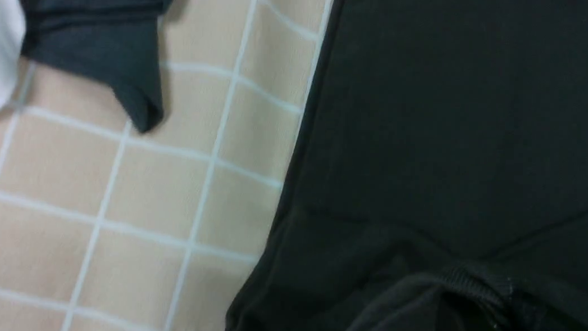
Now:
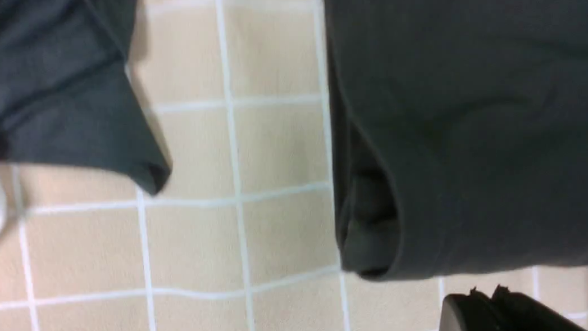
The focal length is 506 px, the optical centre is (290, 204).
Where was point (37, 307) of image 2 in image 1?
out of view
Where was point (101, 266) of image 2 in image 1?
[64, 186]
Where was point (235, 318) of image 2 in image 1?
[163, 275]
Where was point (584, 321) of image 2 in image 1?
out of view
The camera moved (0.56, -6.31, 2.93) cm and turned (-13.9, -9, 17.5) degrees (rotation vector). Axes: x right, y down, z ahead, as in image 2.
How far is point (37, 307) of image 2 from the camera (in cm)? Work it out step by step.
Same point in image 1: out of view, so can't triangulate
Depth: about 20.5 cm
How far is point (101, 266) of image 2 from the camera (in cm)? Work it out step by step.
Same point in image 1: (64, 186)
Lens distortion: small
With the camera's turn undone = (64, 186) rotated by (13.9, 9, -17.5) degrees = (136, 122)
Disparity in y = 122 - 266 = -144 px
Pixels from centre = 122 - 204 = -82 px
Depth = (focal length * move down - pixels from centre * move ahead) / disparity = (506 * (-6.31) - (-82) * 2.93) / (-144) = (-3192.86 - (-240.26)) / (-144) = -2952.6 / (-144) = 20.5 cm
